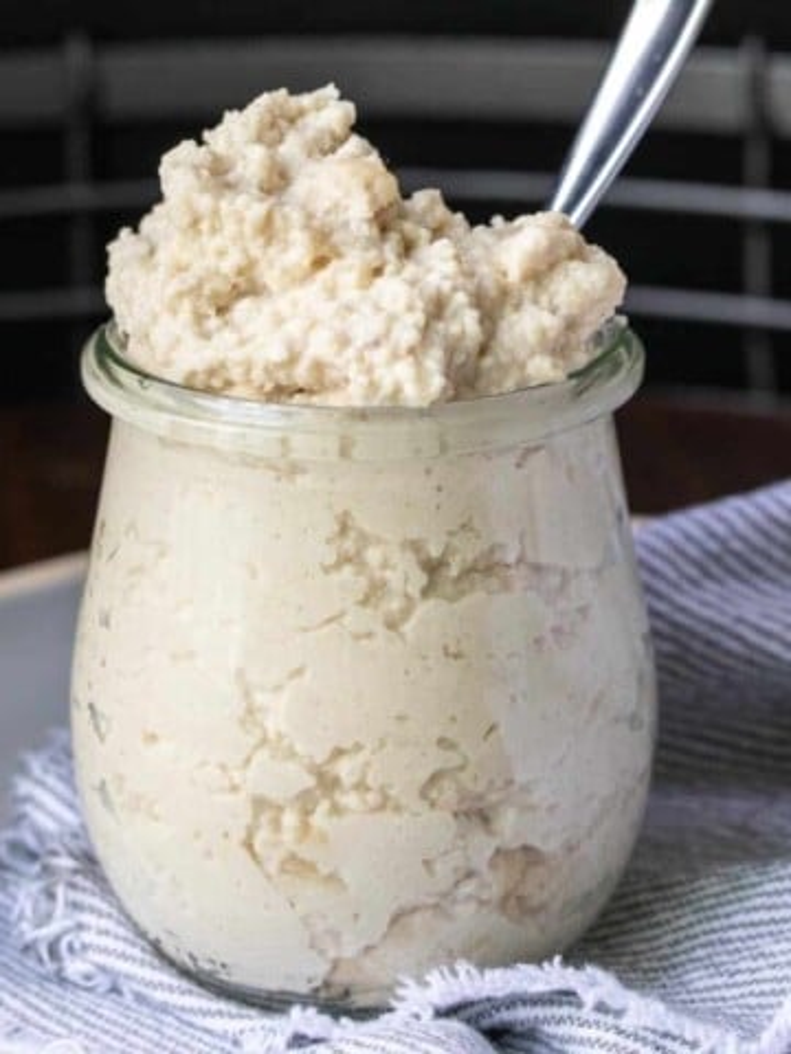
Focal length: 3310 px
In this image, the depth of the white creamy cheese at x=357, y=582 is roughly 40.1 cm.
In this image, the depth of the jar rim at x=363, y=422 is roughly 39.3 cm.
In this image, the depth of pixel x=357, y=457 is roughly 39.6 cm.
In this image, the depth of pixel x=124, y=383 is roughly 41.2 cm.
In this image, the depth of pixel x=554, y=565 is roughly 41.3 cm.
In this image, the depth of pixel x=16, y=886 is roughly 47.4 cm.
